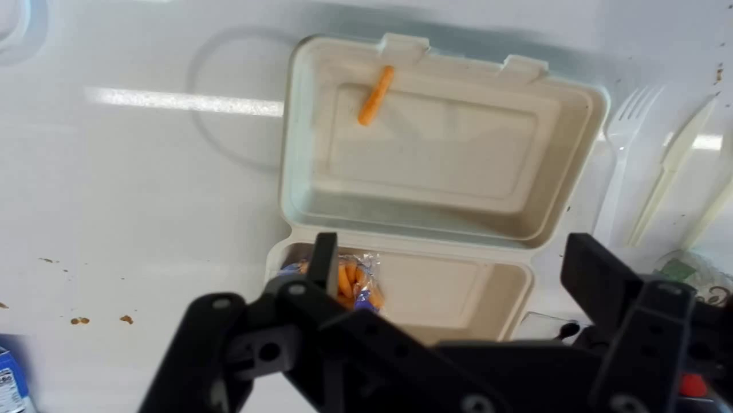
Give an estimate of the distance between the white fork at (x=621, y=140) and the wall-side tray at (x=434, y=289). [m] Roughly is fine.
0.21 metres
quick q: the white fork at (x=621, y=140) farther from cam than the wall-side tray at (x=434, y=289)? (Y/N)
N
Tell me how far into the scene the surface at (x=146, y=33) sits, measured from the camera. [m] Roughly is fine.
0.29 metres
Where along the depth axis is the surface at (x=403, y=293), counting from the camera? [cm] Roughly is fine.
43 centimetres
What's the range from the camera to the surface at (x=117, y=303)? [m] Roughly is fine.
0.42 metres
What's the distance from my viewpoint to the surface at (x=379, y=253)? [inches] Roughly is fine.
16 inches
